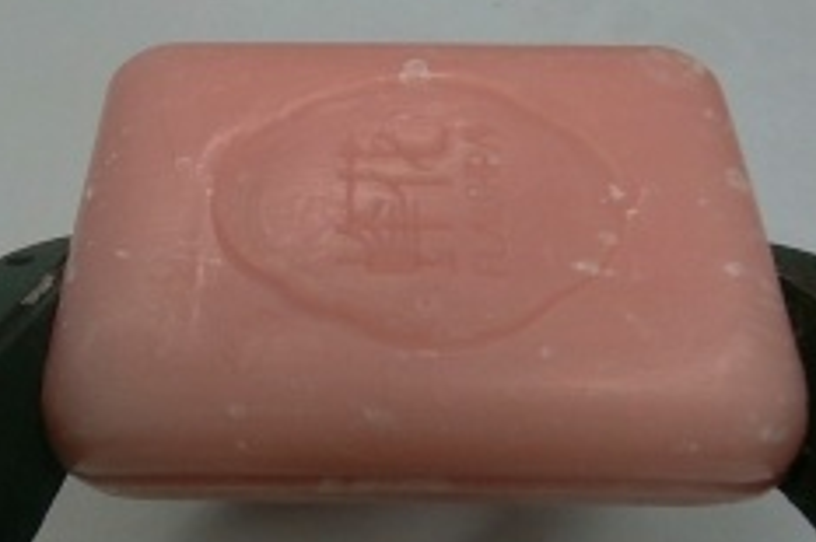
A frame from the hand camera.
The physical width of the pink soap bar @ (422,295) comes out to 0.049 metres.
